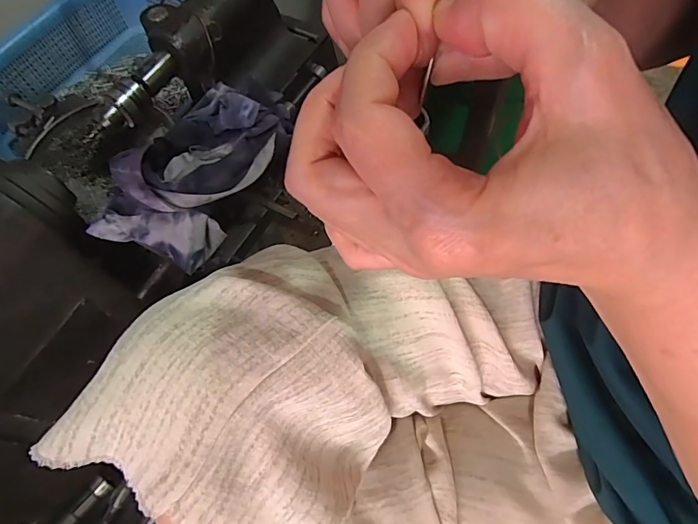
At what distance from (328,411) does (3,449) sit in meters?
0.287

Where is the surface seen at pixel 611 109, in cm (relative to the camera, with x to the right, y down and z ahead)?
(6.0, -3.5, 10.0)

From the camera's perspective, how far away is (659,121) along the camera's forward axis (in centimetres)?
10.3

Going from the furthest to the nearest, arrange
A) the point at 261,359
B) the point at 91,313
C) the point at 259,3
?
1. the point at 259,3
2. the point at 91,313
3. the point at 261,359

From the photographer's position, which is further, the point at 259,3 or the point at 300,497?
the point at 259,3

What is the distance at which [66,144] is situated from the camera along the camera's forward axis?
1.384 ft

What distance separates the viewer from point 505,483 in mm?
296

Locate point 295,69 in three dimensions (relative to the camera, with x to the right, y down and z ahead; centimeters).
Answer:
(-6.2, -22.5, 51.0)

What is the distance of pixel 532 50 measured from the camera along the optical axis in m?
0.101

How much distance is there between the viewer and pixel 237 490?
23.6cm

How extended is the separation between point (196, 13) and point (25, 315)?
0.975 feet

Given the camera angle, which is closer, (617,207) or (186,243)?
(617,207)

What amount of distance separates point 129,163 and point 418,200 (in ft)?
0.908

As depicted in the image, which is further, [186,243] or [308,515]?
[186,243]

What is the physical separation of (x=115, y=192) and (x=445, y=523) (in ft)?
1.126

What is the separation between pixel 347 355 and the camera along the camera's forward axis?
23.5cm

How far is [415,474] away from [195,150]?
0.289 meters

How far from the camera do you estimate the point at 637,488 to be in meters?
0.255

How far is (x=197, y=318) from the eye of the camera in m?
0.229

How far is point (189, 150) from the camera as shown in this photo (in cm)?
33.6

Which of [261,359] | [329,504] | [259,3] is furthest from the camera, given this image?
[259,3]

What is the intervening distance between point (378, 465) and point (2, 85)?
2.174 ft

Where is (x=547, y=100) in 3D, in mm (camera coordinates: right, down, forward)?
(47, -38, 103)
